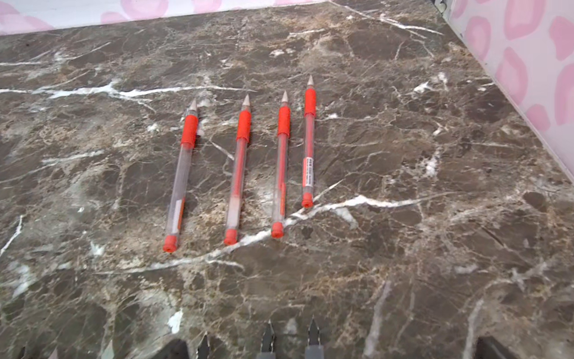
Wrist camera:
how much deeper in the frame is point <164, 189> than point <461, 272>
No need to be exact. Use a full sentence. The difference in camera distance, point <164, 189> minus point <461, 272>, is 0.06 m.
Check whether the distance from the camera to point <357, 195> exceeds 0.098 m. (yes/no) Yes.
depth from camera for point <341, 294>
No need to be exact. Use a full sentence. Relative to the camera, point <341, 294> sits at a depth of 0.19 m.
